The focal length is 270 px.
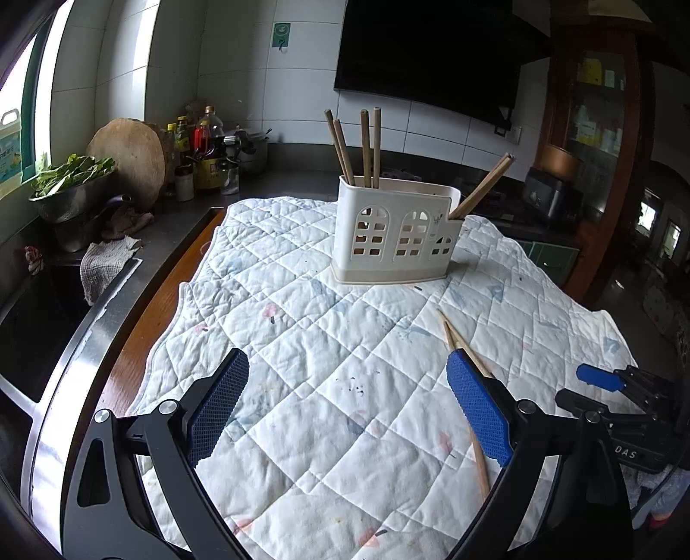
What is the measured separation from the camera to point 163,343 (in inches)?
9.68

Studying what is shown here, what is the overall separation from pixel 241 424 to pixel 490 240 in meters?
0.64

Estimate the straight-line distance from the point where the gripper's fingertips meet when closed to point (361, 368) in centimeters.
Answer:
14.1

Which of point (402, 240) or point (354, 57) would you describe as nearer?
point (402, 240)

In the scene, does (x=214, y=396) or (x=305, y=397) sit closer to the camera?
(x=214, y=396)

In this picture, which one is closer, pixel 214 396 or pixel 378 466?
pixel 214 396

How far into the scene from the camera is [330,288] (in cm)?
36.8

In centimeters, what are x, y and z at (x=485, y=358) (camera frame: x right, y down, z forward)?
(16.7, 9.6, 28.2)

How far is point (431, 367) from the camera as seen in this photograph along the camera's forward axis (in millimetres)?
267

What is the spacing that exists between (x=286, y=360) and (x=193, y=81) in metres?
1.19

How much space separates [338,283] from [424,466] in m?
0.27

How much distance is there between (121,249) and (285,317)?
17.59 inches

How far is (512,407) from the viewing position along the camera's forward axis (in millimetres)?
65

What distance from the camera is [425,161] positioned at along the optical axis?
1.14 meters

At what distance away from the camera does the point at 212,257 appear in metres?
0.41

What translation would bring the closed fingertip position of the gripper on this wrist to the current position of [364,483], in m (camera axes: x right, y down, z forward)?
(0.013, 0.124, 0.031)

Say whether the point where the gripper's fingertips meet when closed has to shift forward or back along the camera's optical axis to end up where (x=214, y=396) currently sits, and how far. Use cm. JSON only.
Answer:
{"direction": "back", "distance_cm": 5.5}

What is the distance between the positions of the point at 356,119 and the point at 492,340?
106.1 centimetres

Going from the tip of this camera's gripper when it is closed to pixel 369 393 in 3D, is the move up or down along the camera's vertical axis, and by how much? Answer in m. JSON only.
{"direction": "down", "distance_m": 0.073}

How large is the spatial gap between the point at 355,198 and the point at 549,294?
42.7 cm

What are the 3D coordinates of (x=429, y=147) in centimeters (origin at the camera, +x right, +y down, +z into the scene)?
(39.0, -62.4, 111.9)

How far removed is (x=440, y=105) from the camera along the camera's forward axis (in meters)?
0.94

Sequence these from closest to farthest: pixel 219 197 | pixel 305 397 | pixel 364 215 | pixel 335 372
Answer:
1. pixel 305 397
2. pixel 335 372
3. pixel 364 215
4. pixel 219 197

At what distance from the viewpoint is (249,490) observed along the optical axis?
0.14m

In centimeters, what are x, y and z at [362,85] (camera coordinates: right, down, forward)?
(5.7, -78.6, 87.1)

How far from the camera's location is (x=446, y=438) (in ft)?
0.64

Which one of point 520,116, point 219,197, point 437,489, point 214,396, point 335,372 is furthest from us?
point 520,116
